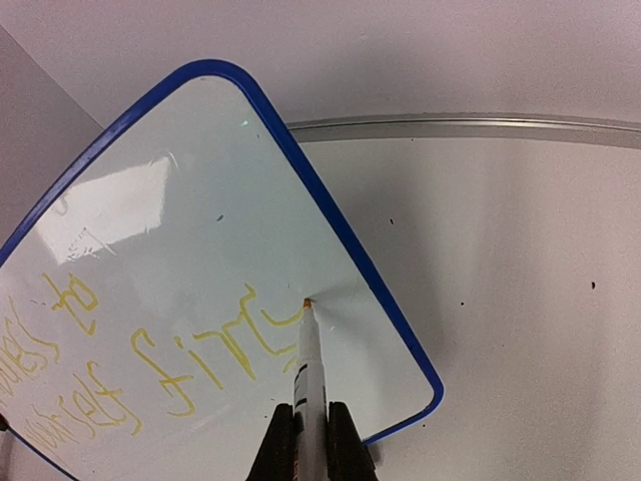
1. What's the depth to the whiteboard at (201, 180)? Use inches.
around 4.7 inches
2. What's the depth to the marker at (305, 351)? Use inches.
around 4.5 inches
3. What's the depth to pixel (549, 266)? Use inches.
around 8.2 inches
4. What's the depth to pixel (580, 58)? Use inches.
around 8.4 inches
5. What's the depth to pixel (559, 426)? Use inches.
around 6.1 inches
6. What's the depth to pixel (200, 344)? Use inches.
around 5.7 inches
